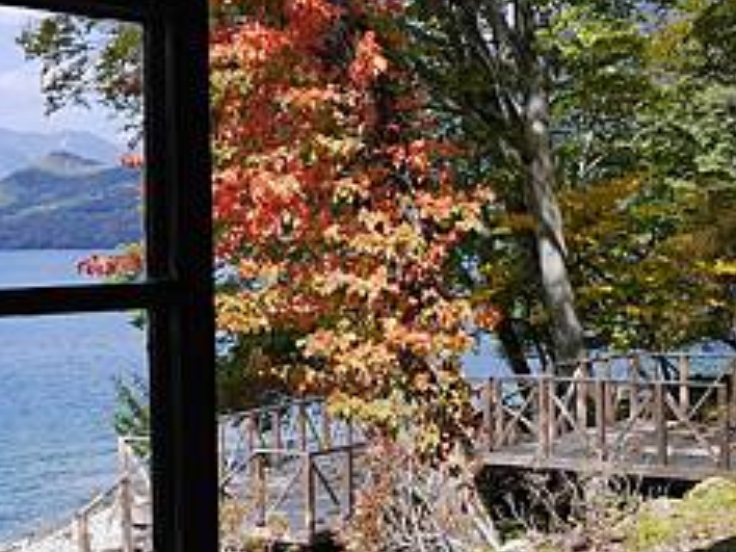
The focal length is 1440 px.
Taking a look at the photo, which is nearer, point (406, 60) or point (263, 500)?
point (263, 500)

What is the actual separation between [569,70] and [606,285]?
1761 mm

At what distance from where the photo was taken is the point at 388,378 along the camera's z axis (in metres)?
8.19

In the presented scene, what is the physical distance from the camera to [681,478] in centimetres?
906

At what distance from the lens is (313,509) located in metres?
7.89

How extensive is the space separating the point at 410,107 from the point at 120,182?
647 cm

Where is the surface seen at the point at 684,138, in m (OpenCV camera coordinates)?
(2.53, -1.10, 11.40)

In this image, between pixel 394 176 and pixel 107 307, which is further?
pixel 394 176

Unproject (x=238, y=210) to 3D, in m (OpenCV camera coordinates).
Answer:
(-0.68, -0.35, 7.61)

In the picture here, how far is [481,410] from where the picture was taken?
9.01 metres

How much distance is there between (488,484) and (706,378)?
256 cm

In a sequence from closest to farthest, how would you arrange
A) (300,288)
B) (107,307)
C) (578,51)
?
(107,307), (300,288), (578,51)

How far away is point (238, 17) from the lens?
7609 millimetres

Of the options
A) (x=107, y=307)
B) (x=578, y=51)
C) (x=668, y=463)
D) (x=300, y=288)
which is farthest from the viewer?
(x=578, y=51)

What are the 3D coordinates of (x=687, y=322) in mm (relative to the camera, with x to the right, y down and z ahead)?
(2597, 380, 11605)

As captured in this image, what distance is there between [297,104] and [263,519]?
2.23 metres

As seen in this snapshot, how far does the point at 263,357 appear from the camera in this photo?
8.42 meters

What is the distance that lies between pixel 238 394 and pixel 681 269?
436 centimetres

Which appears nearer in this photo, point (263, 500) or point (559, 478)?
point (263, 500)

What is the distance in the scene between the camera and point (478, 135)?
11.5m

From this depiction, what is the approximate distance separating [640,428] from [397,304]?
7.55ft

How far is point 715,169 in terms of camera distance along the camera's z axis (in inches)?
448

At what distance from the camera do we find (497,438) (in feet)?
31.0
